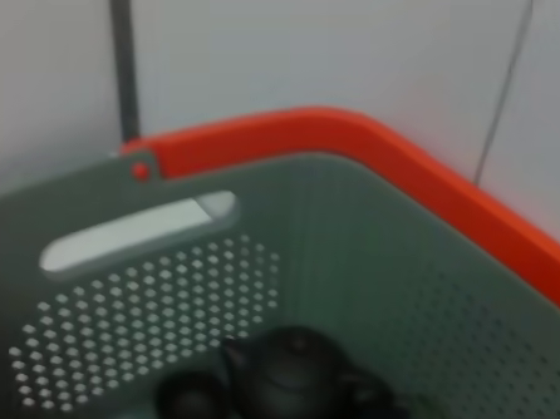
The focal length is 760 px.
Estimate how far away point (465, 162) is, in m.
0.41
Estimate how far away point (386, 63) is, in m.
0.44
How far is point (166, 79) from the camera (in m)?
0.67
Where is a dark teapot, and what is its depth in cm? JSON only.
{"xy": [296, 384], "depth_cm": 45.3}
